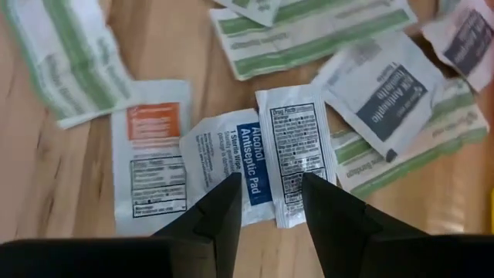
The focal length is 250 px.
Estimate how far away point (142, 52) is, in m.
0.11
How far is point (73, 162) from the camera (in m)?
0.10
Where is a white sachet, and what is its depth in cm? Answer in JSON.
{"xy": [381, 80], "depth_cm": 12.3}
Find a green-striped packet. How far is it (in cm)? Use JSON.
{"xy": [81, 79], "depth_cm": 10.0}
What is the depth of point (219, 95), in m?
0.11
